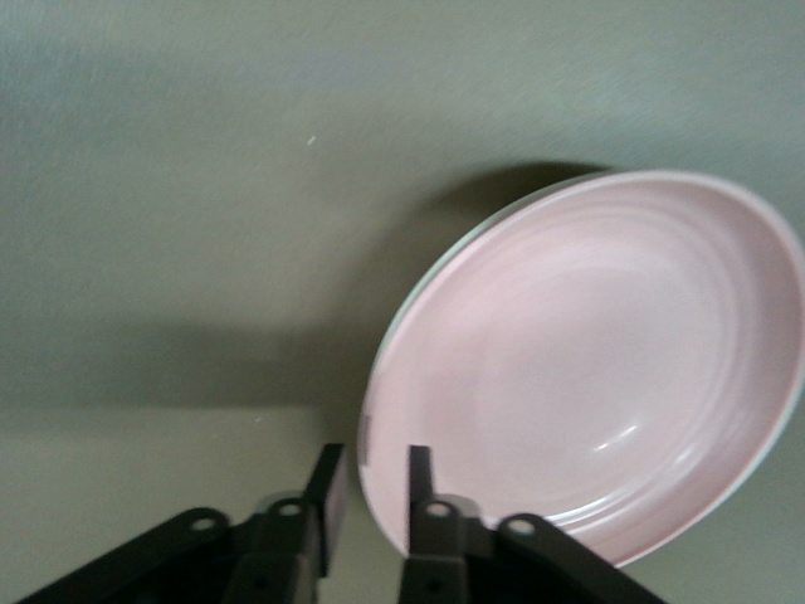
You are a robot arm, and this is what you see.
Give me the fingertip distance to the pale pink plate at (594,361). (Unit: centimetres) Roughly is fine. roughly 10 cm
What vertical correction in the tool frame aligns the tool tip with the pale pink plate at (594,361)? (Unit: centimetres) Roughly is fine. 4 cm up
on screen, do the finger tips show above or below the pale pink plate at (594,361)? below
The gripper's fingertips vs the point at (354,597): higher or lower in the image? higher
